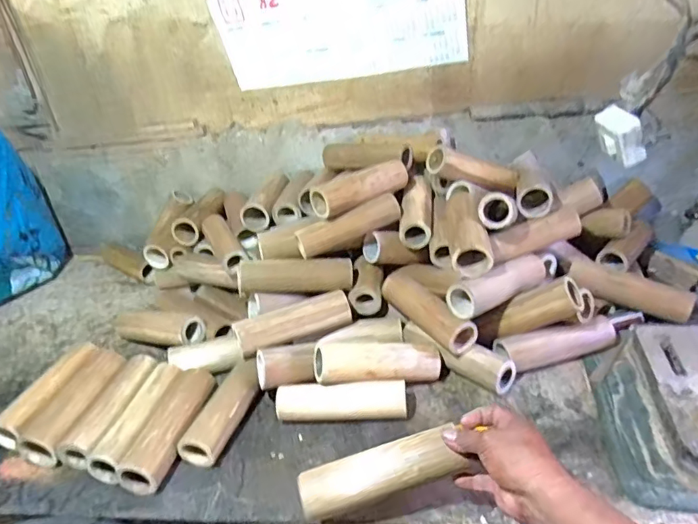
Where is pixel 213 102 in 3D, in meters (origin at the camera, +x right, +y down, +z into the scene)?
(-0.298, -0.351, 1.131)

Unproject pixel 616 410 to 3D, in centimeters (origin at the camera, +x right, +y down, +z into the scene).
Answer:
(36.0, 19.9, 67.9)

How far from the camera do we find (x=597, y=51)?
3.096ft

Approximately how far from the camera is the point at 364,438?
688mm

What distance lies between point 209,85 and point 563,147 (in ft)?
2.476

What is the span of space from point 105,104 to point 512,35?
2.895 feet

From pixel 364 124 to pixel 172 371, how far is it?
654 millimetres

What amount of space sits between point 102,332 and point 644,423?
91.9 cm

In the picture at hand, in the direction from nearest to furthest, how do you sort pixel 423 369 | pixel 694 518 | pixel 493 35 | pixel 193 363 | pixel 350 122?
1. pixel 694 518
2. pixel 423 369
3. pixel 193 363
4. pixel 493 35
5. pixel 350 122

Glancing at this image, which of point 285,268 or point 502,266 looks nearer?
point 502,266

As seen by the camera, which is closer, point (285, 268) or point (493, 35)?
point (285, 268)

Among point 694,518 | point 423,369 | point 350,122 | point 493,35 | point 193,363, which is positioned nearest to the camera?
point 694,518

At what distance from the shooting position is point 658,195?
1.043 m

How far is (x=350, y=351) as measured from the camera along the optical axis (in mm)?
724

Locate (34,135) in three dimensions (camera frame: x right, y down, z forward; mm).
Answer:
(-741, -297, 1219)

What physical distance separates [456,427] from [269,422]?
11.60 inches

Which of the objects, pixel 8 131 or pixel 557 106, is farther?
pixel 8 131

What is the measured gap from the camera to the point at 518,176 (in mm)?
959

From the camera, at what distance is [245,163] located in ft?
3.766

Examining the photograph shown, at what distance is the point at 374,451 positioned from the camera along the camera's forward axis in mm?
570

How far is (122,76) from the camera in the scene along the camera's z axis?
1123mm

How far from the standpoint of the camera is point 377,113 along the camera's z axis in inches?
43.63

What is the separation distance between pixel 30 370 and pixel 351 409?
0.607 m
